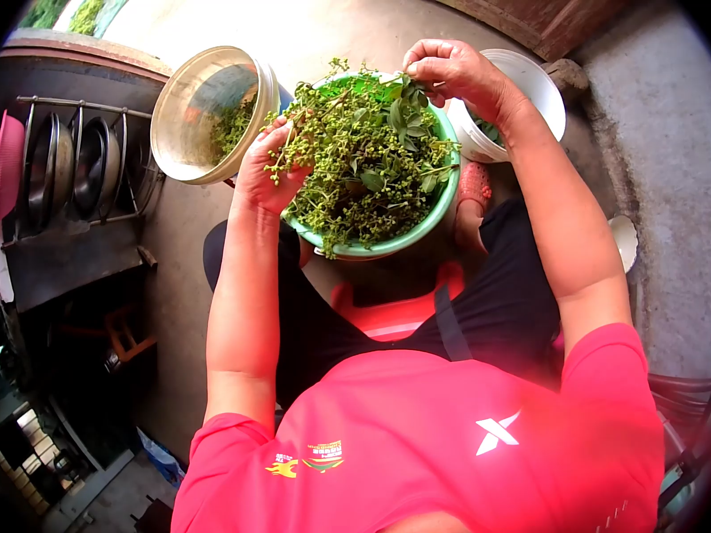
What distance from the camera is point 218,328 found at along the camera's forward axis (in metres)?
0.291

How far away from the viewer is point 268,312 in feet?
1.000

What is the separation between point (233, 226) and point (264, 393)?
19.9cm

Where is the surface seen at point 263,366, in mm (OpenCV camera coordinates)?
(-110, 119, 297)

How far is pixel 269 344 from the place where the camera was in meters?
0.309

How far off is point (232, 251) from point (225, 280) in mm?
36

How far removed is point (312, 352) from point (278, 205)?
0.269 meters

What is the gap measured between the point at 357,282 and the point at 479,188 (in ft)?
1.480

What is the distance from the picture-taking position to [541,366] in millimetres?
319

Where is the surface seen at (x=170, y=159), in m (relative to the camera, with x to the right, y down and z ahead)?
(-0.413, -0.241, 0.472)

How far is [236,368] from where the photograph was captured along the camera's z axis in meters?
0.283

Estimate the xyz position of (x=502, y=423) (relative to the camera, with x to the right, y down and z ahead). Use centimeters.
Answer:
(12.2, 12.9, 17.3)

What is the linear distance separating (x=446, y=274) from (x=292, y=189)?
1.712ft

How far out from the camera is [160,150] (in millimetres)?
453

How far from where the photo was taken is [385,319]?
0.553 meters

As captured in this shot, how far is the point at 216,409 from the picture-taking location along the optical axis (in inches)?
9.35

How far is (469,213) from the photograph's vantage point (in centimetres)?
63.0

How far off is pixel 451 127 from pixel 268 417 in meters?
0.505
